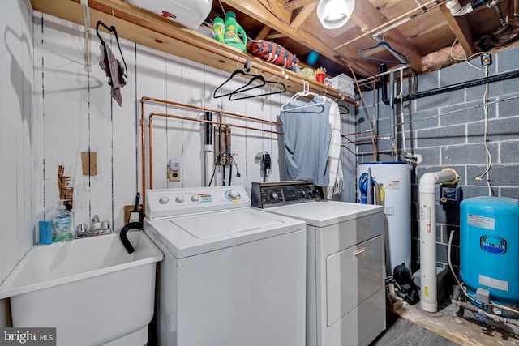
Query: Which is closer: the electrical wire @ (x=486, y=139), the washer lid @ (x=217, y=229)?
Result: the washer lid
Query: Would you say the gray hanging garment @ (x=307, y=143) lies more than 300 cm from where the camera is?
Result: no
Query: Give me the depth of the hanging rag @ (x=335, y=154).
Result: about 170 cm
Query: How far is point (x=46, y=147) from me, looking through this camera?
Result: about 118 cm
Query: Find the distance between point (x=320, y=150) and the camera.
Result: about 171 cm
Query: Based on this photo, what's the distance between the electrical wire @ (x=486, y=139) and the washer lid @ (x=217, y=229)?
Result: about 188 cm
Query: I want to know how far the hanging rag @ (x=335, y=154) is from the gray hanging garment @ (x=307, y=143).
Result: about 19 cm
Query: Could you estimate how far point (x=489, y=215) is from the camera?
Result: about 153 cm
